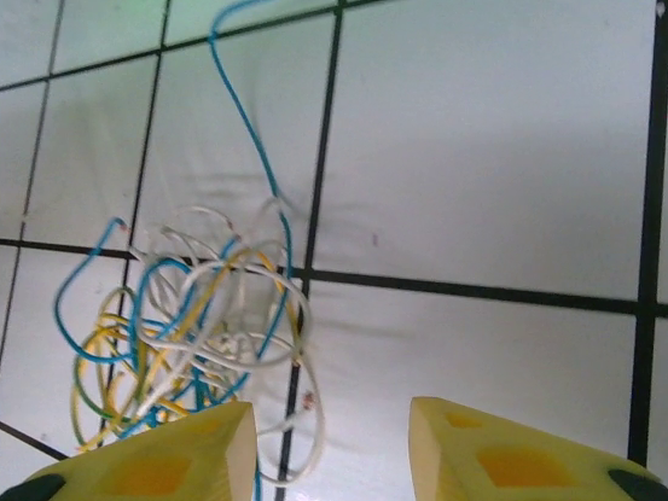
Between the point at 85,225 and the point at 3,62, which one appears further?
the point at 3,62

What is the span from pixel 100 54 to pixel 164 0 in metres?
0.05

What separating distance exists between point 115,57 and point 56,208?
0.09 m

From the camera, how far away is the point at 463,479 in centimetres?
6.2

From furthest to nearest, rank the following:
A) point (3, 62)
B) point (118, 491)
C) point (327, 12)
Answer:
point (3, 62) → point (327, 12) → point (118, 491)

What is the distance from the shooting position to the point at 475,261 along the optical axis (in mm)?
141

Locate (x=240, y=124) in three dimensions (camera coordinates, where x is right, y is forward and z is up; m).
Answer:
(-0.038, 0.194, 0.051)

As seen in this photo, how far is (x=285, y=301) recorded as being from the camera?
0.17 metres

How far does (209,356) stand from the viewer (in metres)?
0.14

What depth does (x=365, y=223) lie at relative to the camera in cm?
16.0

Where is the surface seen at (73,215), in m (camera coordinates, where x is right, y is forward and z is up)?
(-0.137, 0.245, 0.018)

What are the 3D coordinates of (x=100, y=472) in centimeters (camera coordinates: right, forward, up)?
(-3.2, 6.4, -3.1)

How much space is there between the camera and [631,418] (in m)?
0.12

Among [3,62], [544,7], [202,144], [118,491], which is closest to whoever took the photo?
[118,491]

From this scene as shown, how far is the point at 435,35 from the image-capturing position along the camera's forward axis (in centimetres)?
15.6

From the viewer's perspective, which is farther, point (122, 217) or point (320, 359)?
point (122, 217)

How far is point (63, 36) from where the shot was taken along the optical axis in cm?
27.4

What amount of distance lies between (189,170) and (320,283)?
0.277 feet

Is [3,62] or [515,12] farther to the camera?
[3,62]

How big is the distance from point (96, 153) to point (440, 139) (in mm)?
182

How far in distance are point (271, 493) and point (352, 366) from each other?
2.16 inches

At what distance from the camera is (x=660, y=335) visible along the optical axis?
0.382 feet

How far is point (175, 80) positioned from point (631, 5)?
0.582 feet
